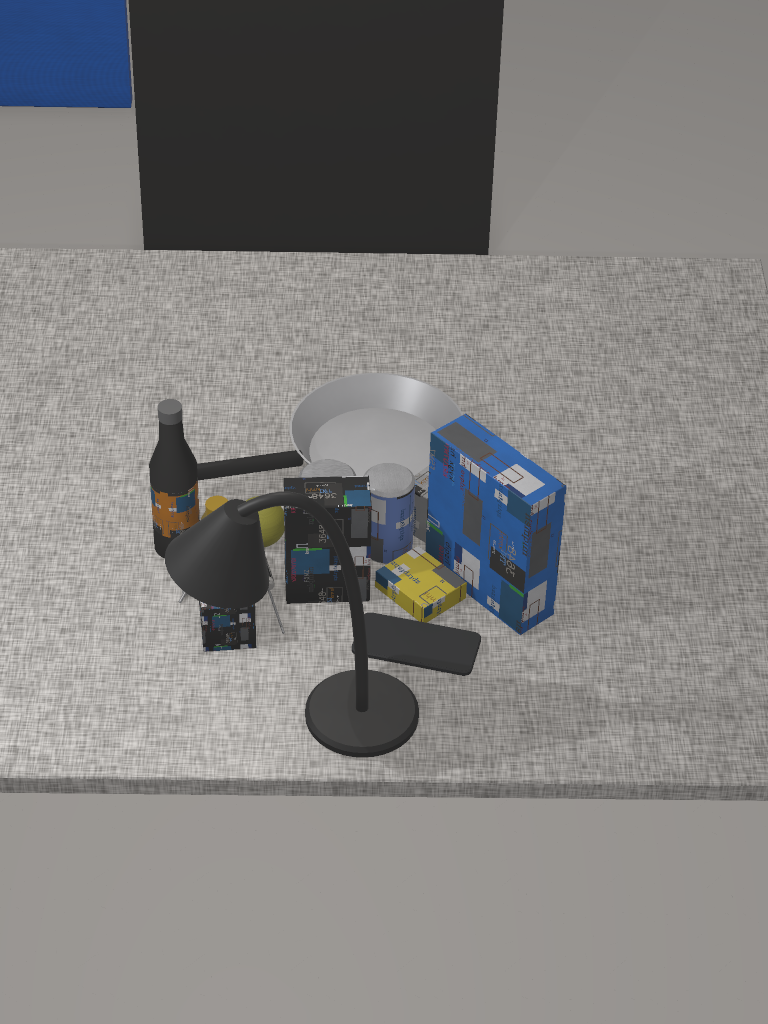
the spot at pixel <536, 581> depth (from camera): 2.73 meters
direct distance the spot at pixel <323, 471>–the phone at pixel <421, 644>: 0.26 meters
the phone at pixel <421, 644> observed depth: 2.74 meters
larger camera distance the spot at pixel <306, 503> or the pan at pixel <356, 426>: The pan at pixel <356, 426>
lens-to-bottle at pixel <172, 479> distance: 2.77 meters
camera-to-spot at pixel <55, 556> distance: 2.86 meters
